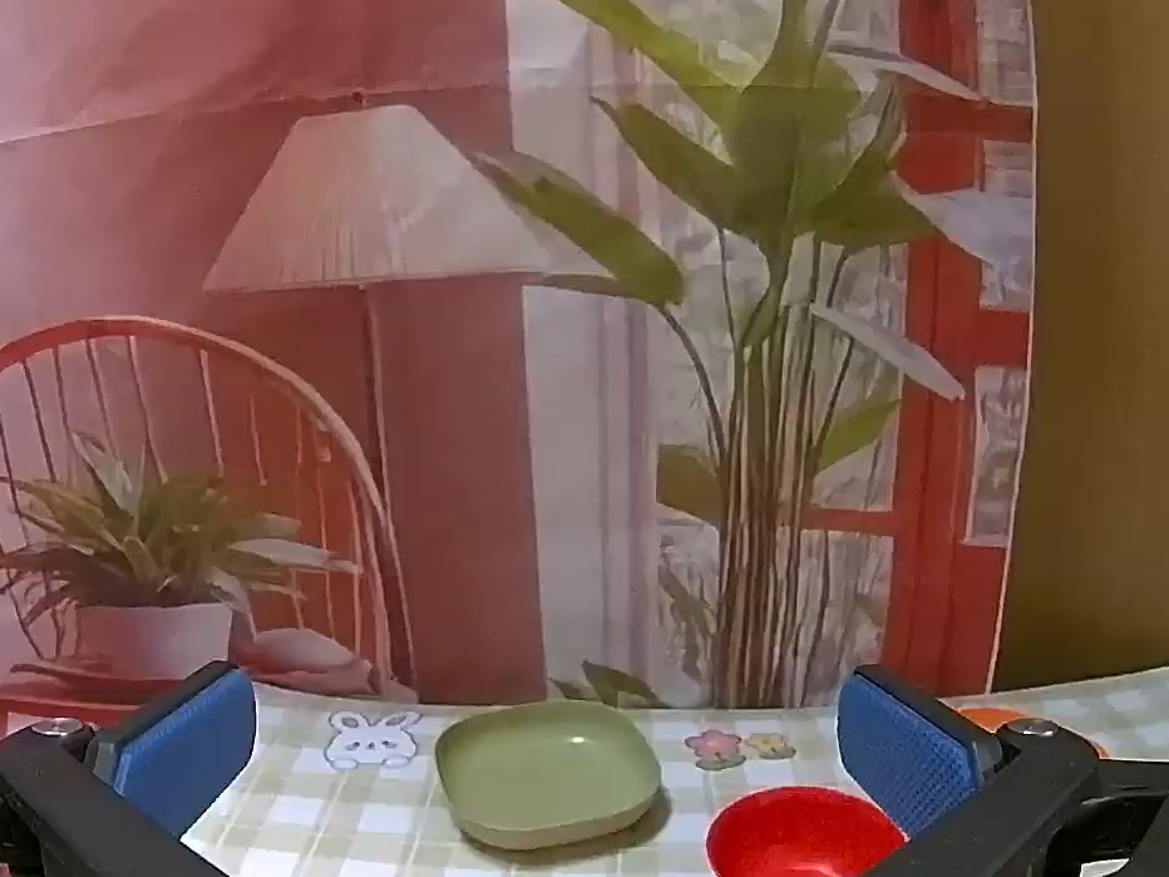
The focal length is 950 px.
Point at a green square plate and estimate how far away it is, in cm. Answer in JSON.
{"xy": [550, 777], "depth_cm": 59.9}
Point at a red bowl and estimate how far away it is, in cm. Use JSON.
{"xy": [794, 852], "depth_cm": 49.9}
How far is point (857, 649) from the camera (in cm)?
70.3
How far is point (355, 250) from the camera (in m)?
0.585
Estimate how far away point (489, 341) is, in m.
0.614
